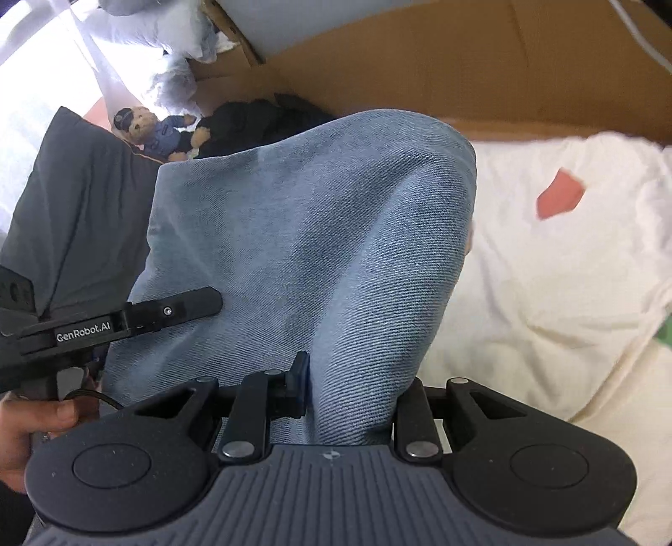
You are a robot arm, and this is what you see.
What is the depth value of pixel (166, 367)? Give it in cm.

13.5 centimeters, roughly.

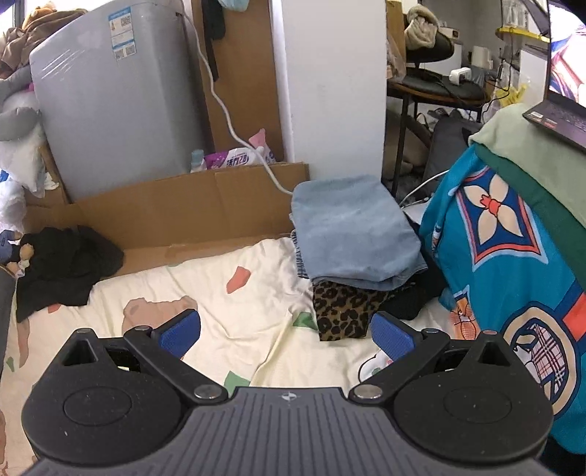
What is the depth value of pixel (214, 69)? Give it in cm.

69.6 centimeters, roughly.

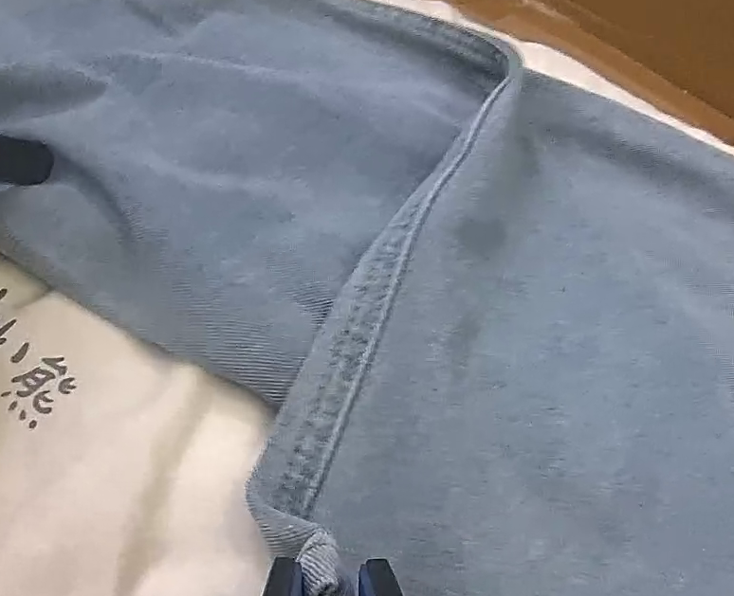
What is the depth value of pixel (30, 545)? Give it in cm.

18.6 centimeters, roughly.

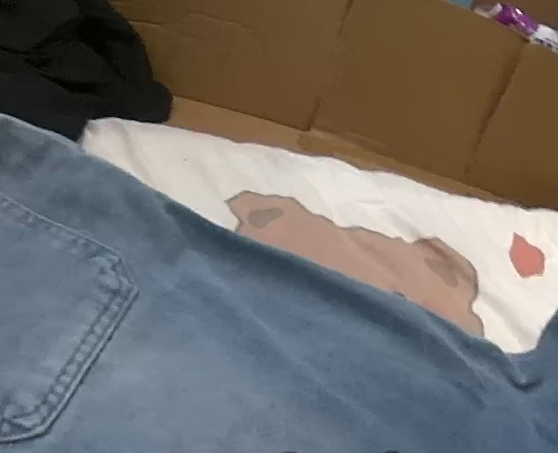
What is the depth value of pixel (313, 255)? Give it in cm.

36.8 centimeters, roughly.

